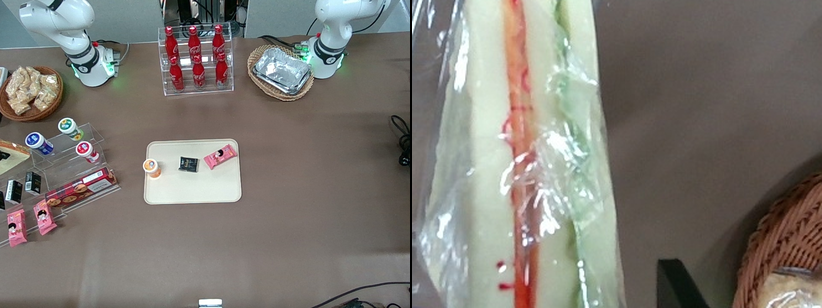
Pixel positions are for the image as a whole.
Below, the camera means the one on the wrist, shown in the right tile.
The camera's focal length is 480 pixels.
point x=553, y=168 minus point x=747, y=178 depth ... -29 cm
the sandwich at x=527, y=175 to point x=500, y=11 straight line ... 7 cm
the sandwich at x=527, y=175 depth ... 14 cm
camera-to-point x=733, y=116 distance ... 41 cm
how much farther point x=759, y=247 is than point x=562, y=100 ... 24 cm
